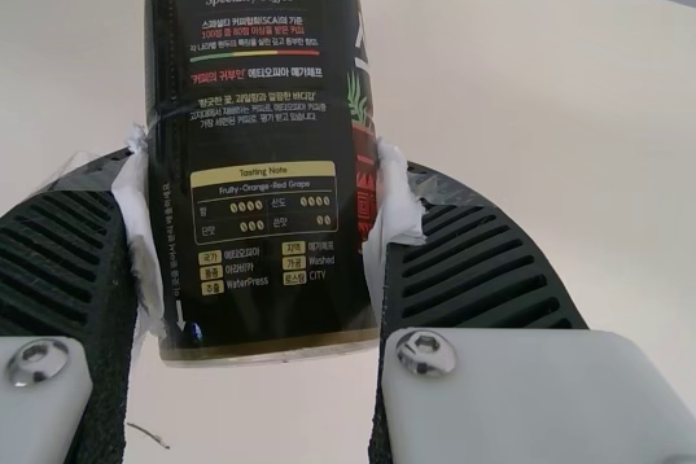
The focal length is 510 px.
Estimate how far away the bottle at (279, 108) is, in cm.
11.4
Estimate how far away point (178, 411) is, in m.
0.237
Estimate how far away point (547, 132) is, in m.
0.280
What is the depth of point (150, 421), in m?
0.235
